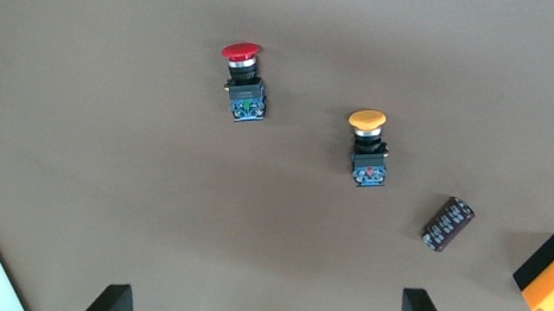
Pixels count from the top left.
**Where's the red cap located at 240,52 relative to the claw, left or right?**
left

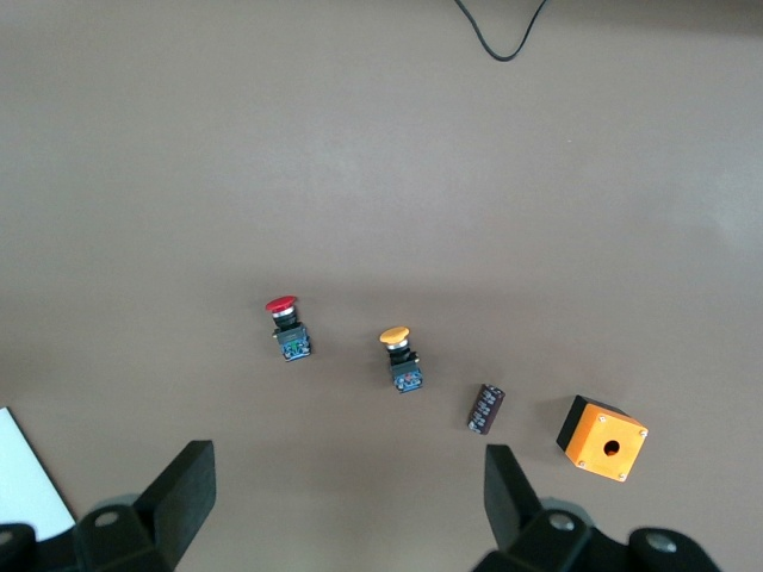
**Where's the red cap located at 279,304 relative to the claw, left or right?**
left

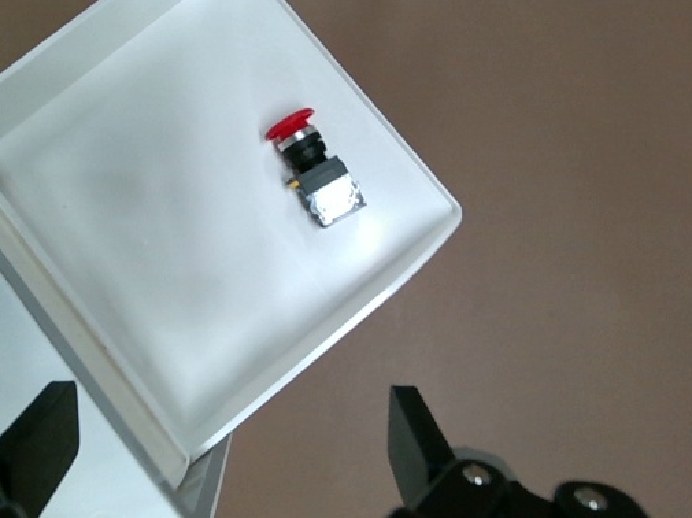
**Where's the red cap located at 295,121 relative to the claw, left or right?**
right

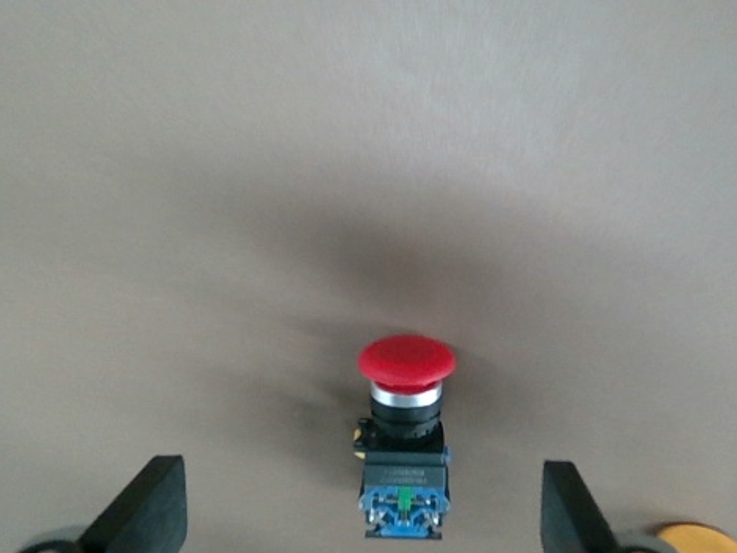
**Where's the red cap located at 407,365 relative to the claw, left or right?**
right

